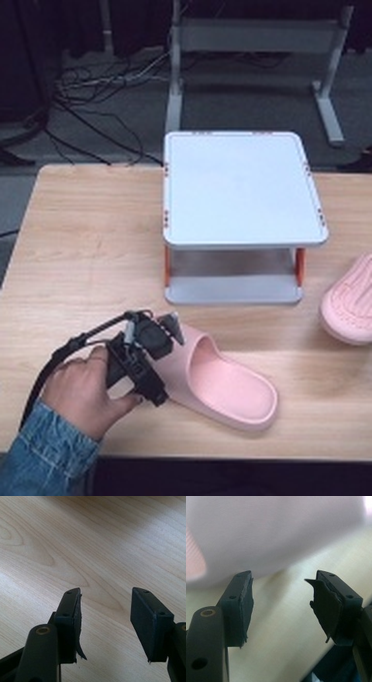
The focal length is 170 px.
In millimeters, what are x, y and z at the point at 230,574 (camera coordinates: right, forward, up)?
(-38, 129, 11)

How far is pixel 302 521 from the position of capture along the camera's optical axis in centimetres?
13.1

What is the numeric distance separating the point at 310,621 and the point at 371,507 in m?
0.107

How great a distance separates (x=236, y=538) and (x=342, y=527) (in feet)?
0.281

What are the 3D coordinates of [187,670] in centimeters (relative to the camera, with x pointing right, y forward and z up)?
(-2.7, 4.7, -2.4)

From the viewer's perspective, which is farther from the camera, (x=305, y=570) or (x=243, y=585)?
(x=305, y=570)

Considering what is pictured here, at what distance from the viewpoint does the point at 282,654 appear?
151 mm

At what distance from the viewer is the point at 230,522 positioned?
0.122 m

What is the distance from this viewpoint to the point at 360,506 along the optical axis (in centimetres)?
13.7

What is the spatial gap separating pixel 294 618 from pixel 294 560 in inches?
1.96

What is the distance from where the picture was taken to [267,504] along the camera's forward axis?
0.124 meters

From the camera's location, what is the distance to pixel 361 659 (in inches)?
2.89

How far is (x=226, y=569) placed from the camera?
128 millimetres

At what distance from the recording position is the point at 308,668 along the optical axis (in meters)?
0.160

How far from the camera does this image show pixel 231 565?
12.8 centimetres

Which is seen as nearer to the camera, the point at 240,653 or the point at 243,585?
the point at 243,585

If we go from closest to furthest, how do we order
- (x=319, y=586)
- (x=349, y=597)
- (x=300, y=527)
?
(x=349, y=597)
(x=319, y=586)
(x=300, y=527)

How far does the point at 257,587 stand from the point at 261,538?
0.127 ft

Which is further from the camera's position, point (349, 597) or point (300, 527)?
point (300, 527)

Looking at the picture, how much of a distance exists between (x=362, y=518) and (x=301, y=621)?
99 mm

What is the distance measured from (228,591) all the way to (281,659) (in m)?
0.096

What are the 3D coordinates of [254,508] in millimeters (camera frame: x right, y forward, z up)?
(-18, 123, 59)

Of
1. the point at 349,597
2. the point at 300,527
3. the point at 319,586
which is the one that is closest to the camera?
the point at 349,597
